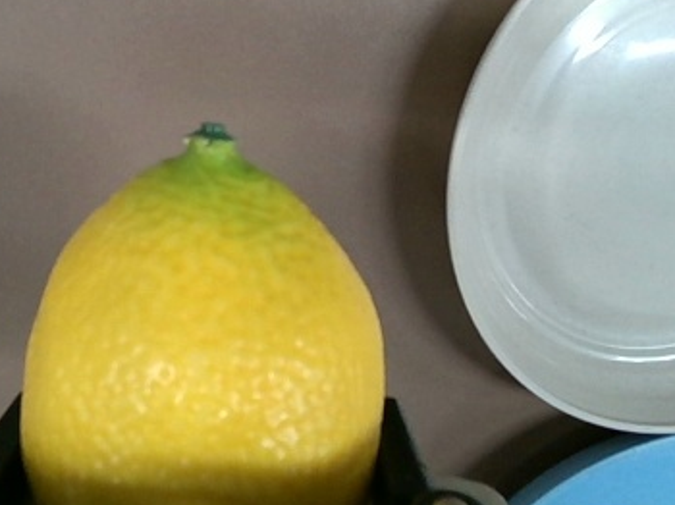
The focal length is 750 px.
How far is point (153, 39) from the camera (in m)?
0.237
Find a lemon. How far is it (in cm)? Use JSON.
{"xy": [203, 390], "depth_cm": 10.7}
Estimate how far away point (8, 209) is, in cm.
24.5
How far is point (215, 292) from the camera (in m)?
0.112
